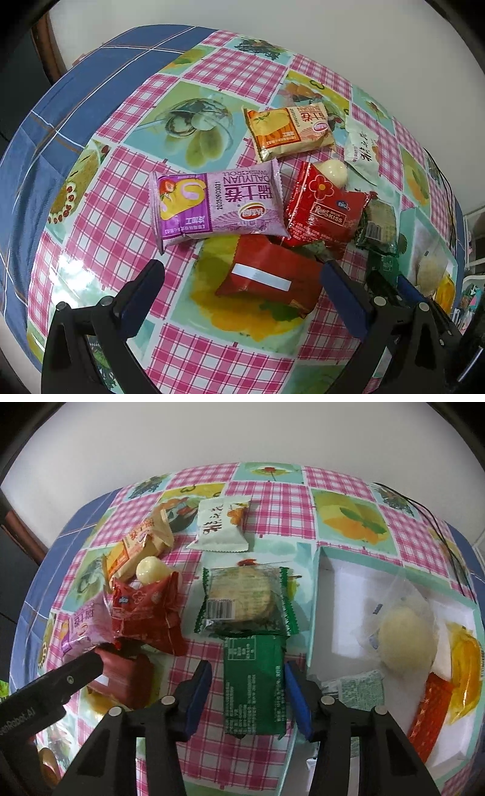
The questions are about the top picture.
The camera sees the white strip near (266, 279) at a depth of 12.5cm.
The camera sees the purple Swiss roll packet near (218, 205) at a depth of 12.4cm.
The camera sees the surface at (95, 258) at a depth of 12.5cm.
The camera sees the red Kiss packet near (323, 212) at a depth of 13.1cm.
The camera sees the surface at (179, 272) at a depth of 13.8cm.
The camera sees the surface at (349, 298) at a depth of 7.0cm.
